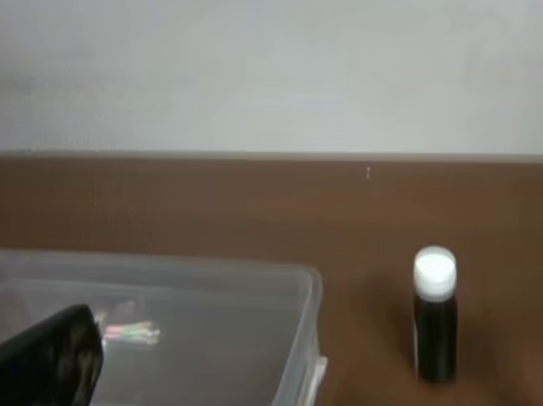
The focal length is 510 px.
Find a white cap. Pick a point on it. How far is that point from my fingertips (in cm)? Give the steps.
Where the fingertips would meet: at (340, 331), depth: about 9.5 cm
White cap: at (433, 258), depth: about 36.3 cm
Forward = object depth - fingertip depth = 36.3 - 9.5 = 26.8 cm
Right of the fingertips: about 6.7 cm
Down from the fingertips: about 4.5 cm
Distance = sqrt(forward^2 + right^2 + down^2) = sqrt(26.8^2 + 6.7^2 + 4.5^2) = 28.0 cm
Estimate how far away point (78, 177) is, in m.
0.745
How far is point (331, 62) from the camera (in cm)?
65.6
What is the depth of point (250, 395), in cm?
40.3
